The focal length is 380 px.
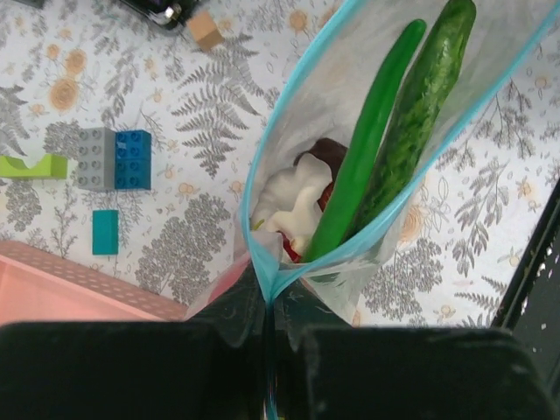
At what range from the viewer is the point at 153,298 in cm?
37.8

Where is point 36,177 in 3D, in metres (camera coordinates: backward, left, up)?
(-0.431, 0.283, 0.038)

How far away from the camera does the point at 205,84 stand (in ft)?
1.340

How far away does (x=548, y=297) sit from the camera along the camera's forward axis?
321mm

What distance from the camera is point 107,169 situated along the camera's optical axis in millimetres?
391

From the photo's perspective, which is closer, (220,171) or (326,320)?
(326,320)

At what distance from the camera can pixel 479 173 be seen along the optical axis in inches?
13.44

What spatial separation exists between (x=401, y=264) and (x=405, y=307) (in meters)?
0.040

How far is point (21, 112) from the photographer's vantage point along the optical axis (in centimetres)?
46.2

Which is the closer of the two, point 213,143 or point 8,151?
point 213,143

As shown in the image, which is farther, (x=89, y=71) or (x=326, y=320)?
(x=89, y=71)

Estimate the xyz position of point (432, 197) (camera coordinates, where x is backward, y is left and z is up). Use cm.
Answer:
(-34.9, -14.1, 1.2)

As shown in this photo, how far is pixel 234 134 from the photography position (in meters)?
0.397

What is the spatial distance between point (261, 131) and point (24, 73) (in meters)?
0.323

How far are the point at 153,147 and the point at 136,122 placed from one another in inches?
1.47

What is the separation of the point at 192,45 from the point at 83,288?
0.906 feet

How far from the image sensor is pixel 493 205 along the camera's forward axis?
33.7 centimetres

